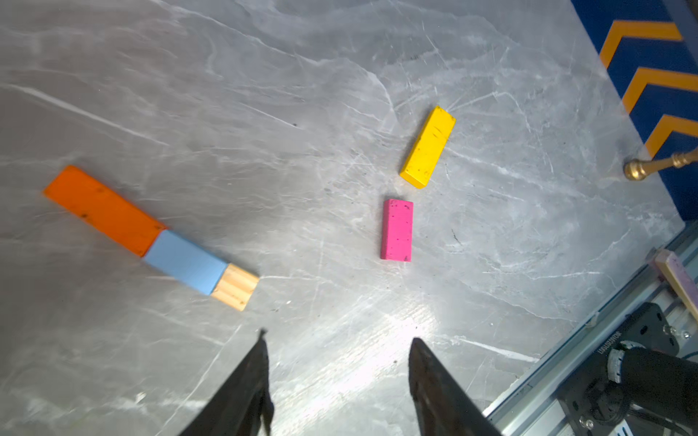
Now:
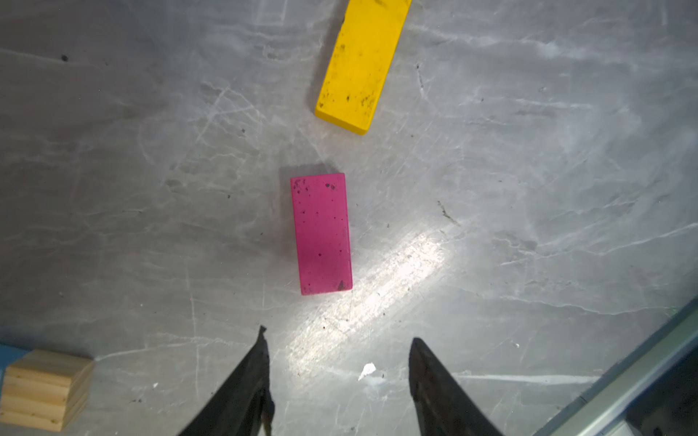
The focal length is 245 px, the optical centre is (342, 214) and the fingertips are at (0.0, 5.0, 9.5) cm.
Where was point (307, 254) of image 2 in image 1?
[391, 237]
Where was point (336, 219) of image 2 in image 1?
[407, 223]
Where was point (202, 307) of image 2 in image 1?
[326, 259]
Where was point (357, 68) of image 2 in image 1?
[424, 158]
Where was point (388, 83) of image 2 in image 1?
[435, 168]
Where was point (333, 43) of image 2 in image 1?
[413, 146]
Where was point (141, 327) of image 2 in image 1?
[291, 263]
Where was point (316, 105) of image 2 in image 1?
[404, 169]
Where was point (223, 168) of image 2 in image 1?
[352, 189]
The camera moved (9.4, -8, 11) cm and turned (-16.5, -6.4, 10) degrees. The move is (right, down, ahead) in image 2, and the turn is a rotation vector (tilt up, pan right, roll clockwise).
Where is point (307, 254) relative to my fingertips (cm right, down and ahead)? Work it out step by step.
Match in image 1: (391, 237)
Lens distortion: small
With the camera's turn undone = (391, 237) rotated by (16.5, 6.4, -10) degrees = (419, 154)
Disparity in x = 419 − 307 = 112 px
Pixels from centre = 419 − 342 = 77 px
Depth = (focal length × move right − pixels from centre × move ahead) ÷ disparity = (245 × 9.4 − 77 × 11) ÷ 112 = (2303 − 847) ÷ 112 = 1456 ÷ 112 = 13.0 cm
Right of the camera = (x − centre x) × depth ÷ focal length = (307 − 342) × 13.0 ÷ 245 = -1.9 cm
Down from the camera = (y − centre y) × depth ÷ focal length = (254 − 214) × 13.0 ÷ 245 = 2.1 cm
From the fingertips = (right, down, depth) − fingertips = (-1.9, 2.1, 13.0) − (0.0, 5.0, 9.5) = (-1.9, -2.9, 3.5) cm
Would closing now pinch that exact spot? no
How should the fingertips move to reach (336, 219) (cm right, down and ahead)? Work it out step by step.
Match in image 1: (407, 223)
Lens distortion: small
With the camera's turn undone = (407, 223) rotated by (16.5, 6.4, -10) degrees = (435, 135)
Disparity in x = 435 − 336 = 99 px
Pixels from centre = 435 − 342 = 93 px
Depth = (focal length × move right − pixels from centre × move ahead) ÷ disparity = (245 × 9.4 − 93 × 11) ÷ 99 = (2303 − 1023) ÷ 99 = 1280 ÷ 99 = 12.9 cm
Right of the camera = (x − centre x) × depth ÷ focal length = (336 − 342) × 12.9 ÷ 245 = -0.3 cm
Down from the camera = (y − centre y) × depth ÷ focal length = (219 − 214) × 12.9 ÷ 245 = 0.3 cm
From the fingertips = (right, down, depth) − fingertips = (-0.3, 0.3, 12.9) − (0.0, 5.0, 9.5) = (-0.3, -4.7, 3.4) cm
Would closing now pinch that exact spot? no
